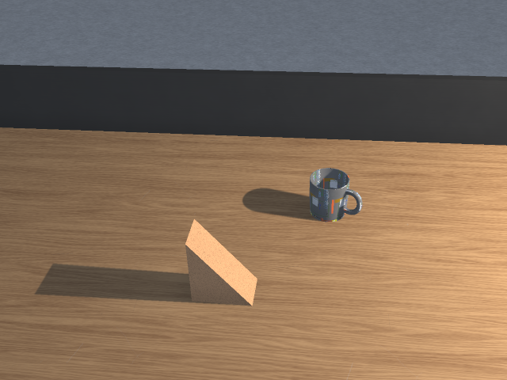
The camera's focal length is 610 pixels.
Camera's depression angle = 35 deg
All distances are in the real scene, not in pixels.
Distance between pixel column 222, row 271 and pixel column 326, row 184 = 12.3 inches
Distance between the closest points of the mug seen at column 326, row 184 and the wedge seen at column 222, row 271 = 7.4 inches
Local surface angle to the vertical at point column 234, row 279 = 39 deg
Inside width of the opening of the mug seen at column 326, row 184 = 2.7 inches
